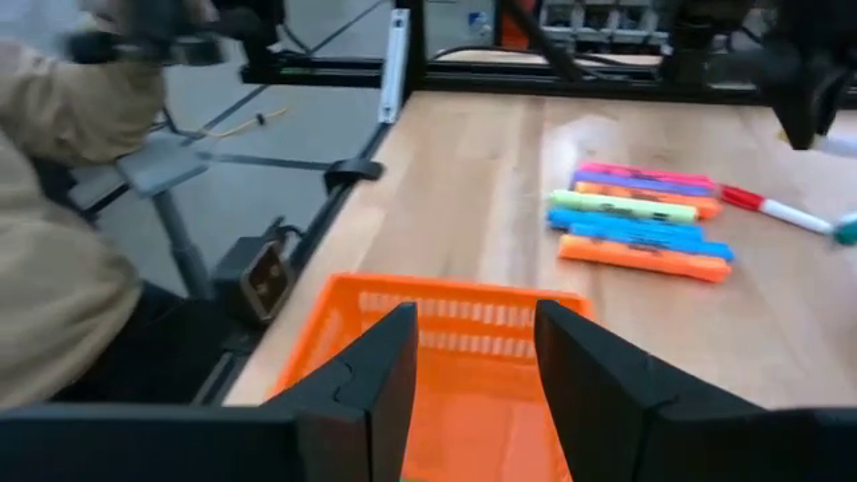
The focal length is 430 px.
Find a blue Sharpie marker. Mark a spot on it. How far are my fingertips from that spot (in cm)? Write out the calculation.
Where the fingertips would meet: pixel (472, 317), depth: about 10.9 cm
Blue Sharpie marker: pixel (564, 218), depth: about 36.5 cm
Ahead = object depth - fingertip depth = 36.5 - 10.9 = 25.6 cm
Right of the fingertips: about 10.2 cm
Down from the fingertips: about -3.9 cm
Straight-line distance = sqrt(ahead^2 + right^2 + down^2) = sqrt(25.6^2 + 10.2^2 + (-3.9)^2) = 27.8 cm
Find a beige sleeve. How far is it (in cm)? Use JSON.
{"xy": [78, 109], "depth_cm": 53.9}
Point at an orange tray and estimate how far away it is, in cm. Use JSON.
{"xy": [484, 434], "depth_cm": 24.2}
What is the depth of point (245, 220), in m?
1.812
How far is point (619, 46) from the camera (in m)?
1.960
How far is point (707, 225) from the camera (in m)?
0.374
